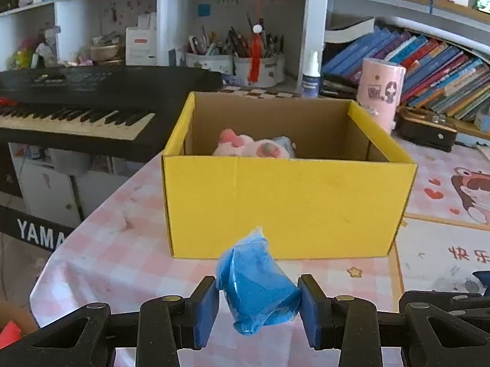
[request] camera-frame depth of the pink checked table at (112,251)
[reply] 339 mm
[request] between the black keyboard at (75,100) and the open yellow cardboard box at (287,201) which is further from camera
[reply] the black keyboard
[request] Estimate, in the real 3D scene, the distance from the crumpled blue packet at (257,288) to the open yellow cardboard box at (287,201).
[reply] 181 mm
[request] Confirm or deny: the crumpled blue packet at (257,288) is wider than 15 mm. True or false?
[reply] true
